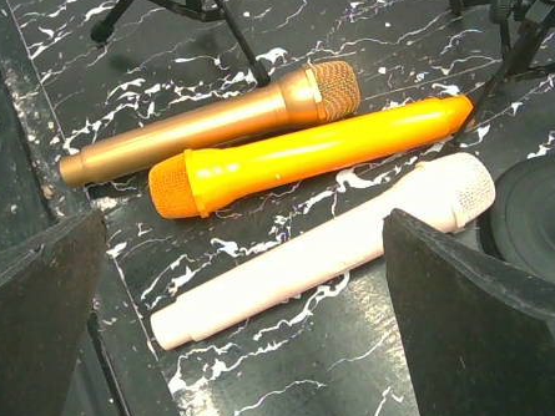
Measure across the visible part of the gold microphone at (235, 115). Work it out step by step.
True size ≈ 23.1 cm
Opposite edges: (60, 162), (357, 83)
Size in pixels = sqrt((357 - 60)^2 + (162 - 83)^2) = 307 px
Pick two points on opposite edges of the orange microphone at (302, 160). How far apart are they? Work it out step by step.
True size ≈ 21.9 cm
Opposite edges: (150, 193), (457, 128)
Size in pixels = sqrt((457 - 150)^2 + (193 - 128)^2) = 314 px
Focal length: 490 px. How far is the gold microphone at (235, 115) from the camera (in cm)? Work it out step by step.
Depth = focal length * true size / size in pixels = 490 * 23.1 / 307 = 36.9 cm
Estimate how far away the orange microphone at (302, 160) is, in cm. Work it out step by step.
Depth = focal length * true size / size in pixels = 490 * 21.9 / 314 = 34.2 cm
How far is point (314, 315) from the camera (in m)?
0.32
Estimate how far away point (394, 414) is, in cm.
28.7
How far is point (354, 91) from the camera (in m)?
0.35
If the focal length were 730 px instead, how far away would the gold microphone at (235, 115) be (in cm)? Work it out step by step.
Depth = focal length * true size / size in pixels = 730 * 23.1 / 307 = 54.9 cm
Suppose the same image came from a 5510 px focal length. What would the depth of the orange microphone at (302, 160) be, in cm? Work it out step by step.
Depth = focal length * true size / size in pixels = 5510 * 21.9 / 314 = 384.3 cm
